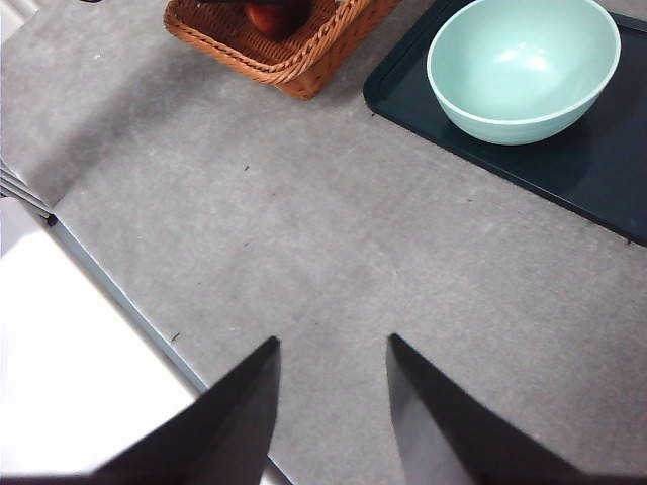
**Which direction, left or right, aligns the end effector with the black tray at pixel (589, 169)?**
right

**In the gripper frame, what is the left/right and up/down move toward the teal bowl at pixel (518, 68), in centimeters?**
right 14.5 and up 6.9

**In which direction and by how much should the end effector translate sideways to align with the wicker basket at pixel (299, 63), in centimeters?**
left 2.5

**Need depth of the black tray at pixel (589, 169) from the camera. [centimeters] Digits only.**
31.5

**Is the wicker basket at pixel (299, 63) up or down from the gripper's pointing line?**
up

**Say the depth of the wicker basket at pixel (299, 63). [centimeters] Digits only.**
35.9

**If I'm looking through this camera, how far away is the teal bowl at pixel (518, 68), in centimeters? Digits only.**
35.8

